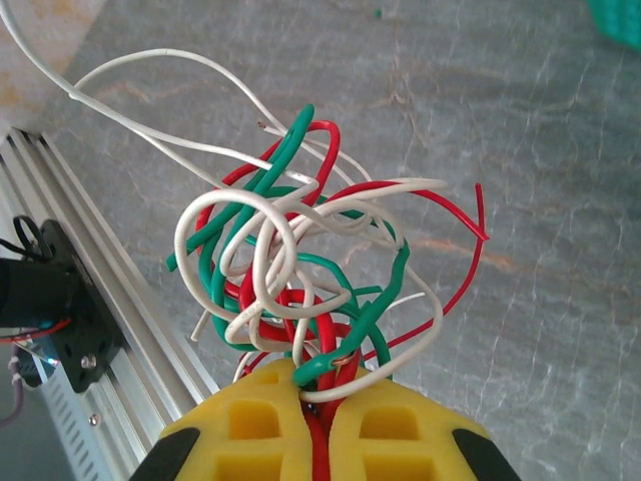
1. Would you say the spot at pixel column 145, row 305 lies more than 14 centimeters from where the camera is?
yes
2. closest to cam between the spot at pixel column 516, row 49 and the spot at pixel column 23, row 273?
spot at pixel column 516, row 49
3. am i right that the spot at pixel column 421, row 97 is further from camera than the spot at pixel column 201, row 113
no
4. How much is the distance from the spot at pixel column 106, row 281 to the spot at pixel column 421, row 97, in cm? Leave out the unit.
31.7
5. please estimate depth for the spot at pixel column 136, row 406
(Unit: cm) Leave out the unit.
32.0
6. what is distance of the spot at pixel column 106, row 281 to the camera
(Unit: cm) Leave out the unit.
36.3
